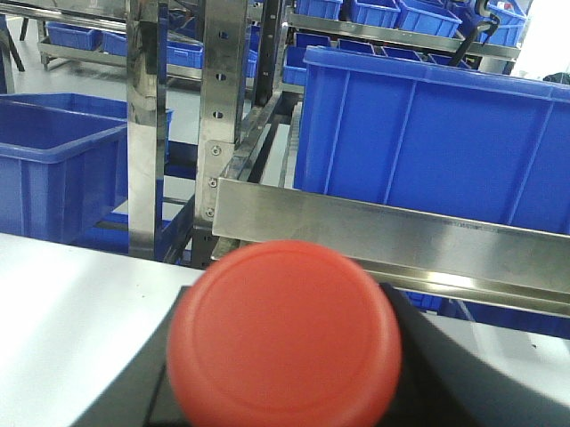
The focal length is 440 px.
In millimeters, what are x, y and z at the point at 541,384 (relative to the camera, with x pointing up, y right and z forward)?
(-225, 313, 530)

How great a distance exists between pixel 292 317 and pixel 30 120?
1023mm

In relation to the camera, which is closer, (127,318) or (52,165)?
(127,318)

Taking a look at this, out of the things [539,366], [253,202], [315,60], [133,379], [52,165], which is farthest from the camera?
[52,165]

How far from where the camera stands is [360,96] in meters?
0.449

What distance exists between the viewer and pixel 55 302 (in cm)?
52.2

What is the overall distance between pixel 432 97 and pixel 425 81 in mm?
24

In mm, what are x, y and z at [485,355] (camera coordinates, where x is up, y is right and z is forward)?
(-200, 261, 563)

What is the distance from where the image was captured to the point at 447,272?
502mm

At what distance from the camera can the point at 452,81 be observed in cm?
42.5

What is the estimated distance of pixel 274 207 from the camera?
0.488m

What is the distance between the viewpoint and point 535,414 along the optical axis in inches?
2.49

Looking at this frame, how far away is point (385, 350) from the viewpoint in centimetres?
7.5

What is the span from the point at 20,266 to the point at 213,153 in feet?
0.939

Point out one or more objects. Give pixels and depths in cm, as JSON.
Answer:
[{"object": "red button", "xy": [282, 332], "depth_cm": 7.7}]

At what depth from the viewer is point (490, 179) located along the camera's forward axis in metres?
0.477

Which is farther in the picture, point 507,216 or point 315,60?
point 507,216

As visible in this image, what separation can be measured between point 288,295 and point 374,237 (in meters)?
0.424
